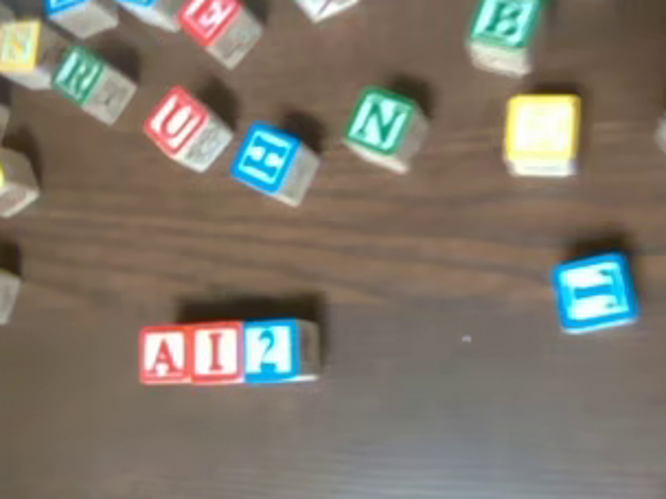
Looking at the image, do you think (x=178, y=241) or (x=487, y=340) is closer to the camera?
(x=487, y=340)

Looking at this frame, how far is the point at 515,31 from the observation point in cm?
34.0

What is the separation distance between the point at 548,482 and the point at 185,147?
255mm

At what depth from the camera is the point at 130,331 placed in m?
0.422

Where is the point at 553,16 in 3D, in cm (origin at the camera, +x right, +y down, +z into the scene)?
(11.4, -12.0, 36.5)

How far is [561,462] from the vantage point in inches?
12.83

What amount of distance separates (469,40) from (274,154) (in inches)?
4.43

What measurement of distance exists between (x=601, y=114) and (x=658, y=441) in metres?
0.161

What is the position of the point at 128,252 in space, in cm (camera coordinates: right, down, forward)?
(-11.9, 0.3, 43.2)

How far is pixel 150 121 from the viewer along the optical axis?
1.328 ft

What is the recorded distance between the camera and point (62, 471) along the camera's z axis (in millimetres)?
423

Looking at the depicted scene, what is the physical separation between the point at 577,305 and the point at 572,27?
14.9cm

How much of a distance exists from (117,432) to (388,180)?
8.34 inches

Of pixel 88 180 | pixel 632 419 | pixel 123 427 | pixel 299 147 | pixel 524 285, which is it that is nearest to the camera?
pixel 632 419

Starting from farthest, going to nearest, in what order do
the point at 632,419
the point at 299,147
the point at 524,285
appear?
1. the point at 299,147
2. the point at 524,285
3. the point at 632,419

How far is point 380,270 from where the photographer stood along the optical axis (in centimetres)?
37.5

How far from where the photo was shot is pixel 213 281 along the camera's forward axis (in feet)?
1.340

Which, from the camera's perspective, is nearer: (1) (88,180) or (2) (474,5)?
(2) (474,5)

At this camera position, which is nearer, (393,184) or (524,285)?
(524,285)

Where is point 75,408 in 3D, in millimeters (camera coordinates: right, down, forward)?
(-150, 94, 427)

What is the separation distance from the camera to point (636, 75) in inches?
13.60

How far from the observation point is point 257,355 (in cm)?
35.8
